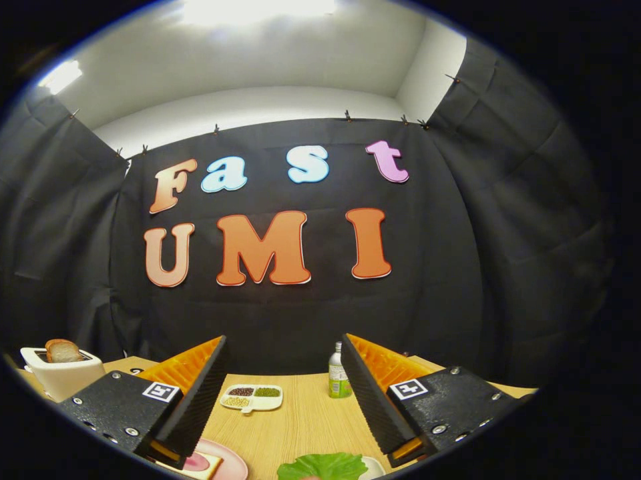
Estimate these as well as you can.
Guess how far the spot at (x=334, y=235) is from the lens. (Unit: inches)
approximately 34.4in

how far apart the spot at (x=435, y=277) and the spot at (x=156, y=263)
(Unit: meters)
approximately 1.249m

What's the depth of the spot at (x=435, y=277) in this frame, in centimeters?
approximately 83.3cm

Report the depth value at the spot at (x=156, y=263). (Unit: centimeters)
approximately 81.0cm

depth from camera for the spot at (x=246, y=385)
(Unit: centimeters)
approximately 46.0cm

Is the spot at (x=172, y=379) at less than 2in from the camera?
no

